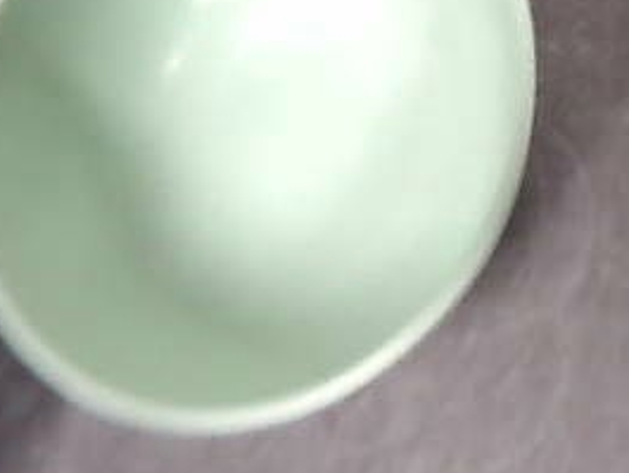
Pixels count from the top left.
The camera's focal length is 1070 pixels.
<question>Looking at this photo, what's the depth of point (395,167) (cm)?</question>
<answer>26.1 centimetres</answer>
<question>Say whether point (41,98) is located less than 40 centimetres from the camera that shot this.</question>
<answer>Yes</answer>
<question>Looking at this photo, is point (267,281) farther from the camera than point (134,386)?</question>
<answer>Yes</answer>
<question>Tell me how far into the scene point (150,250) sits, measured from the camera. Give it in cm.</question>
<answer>27.6 centimetres</answer>
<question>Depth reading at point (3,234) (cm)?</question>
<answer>24.2 centimetres</answer>
